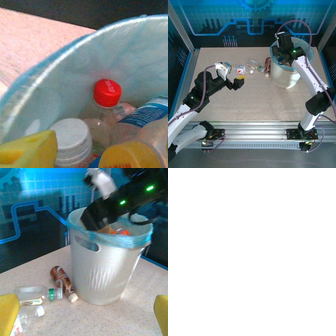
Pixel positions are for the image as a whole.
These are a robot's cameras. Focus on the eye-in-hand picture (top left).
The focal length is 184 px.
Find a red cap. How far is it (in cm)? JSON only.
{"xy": [107, 93], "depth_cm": 19.1}
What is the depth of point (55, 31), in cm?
48.0
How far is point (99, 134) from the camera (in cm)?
19.8
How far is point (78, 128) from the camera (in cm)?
16.2
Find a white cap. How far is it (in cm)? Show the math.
Position in the image: (70, 139)
Edge pixels: (68, 118), (75, 164)
Apparent span = sqrt((75 - 68)^2 + (164 - 118)^2) = 47 px
Physical span ≈ 3.9 cm
Distance = focal length * physical span / apparent span = 184 * 3.9 / 47 = 15.3 cm
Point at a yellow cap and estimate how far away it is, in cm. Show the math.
Position in the image: (129, 163)
Edge pixels: (99, 161), (159, 161)
Apparent span = 159 - 99 = 60 px
Physical span ≈ 3.1 cm
Distance = focal length * physical span / apparent span = 184 * 3.1 / 60 = 9.5 cm
